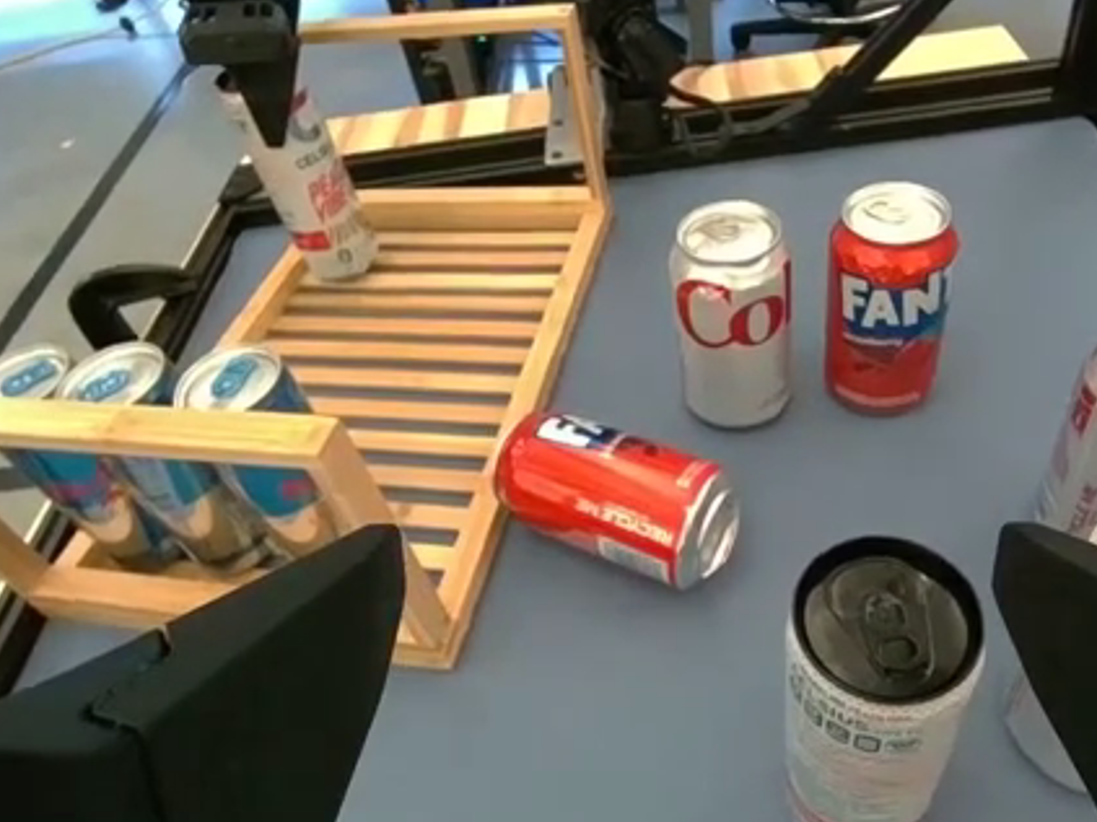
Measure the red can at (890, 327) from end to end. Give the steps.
Real span ≈ 12.7 cm
Edge pixels: (886, 411), (897, 183)
Apparent span = √((897 − 886)² + (411 − 183)²) = 228 px
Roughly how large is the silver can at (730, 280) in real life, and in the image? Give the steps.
Real span ≈ 12.7 cm
Edge pixels: (730, 200), (730, 426)
Apparent span = 426 − 200 = 226 px
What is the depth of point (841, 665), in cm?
23.5
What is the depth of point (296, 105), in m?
0.537
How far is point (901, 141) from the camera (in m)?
0.696
